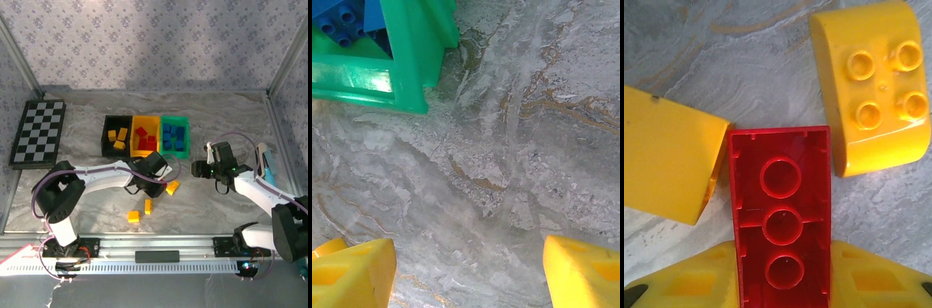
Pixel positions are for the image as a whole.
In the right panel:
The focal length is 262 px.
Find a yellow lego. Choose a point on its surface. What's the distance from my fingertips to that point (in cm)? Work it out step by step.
Where the fingertips would meet: at (782, 257), depth ≈ 9.3 cm
Yellow lego: at (886, 83), depth ≈ 8.6 cm
Ahead = object depth - fingertip depth = 8.6 - 9.3 = -0.7 cm
Right of the fingertips ≈ 3.4 cm
Down from the fingertips ≈ -6.0 cm
Straight-line distance = sqrt(ahead^2 + right^2 + down^2) = sqrt((-0.7)^2 + 3.4^2 + (-6.0)^2) = 6.9 cm
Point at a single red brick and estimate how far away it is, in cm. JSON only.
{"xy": [782, 219], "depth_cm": 8.8}
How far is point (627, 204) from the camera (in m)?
0.07
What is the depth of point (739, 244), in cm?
7.9
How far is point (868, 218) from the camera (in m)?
0.11
